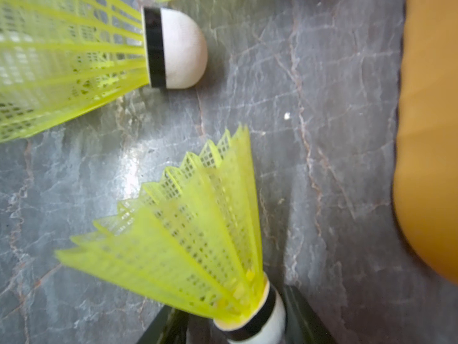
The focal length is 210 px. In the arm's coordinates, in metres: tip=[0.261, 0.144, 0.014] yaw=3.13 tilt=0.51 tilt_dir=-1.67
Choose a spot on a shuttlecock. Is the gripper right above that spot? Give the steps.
Shuttlecock: pixel (39, 61)
Going straight down, the gripper lands at: (235, 300)
Offset right in the picture ≈ -0.064 m
Offset up in the picture ≈ 0.083 m
Picture right, in the arm's axes = (cos(yaw), sin(yaw)) = (cos(3.13), sin(3.13)) = (-1.000, 0.012)
Picture up, in the arm's axes = (-sin(yaw), cos(yaw)) = (-0.012, -1.000)
Move = offset right · picture right + offset up · picture up = -0.064 · (-1.000, 0.012) + 0.083 · (-0.012, -1.000) = (0.063, -0.084) m
Target = tip + move = (0.261, 0.144) + (0.063, -0.084) = (0.324, 0.060) m
Distance to move = √(0.063² + (-0.084)²) = 0.105 m
Lined up (within 0.02 m)? 0.105 ≥ 0.02, so no
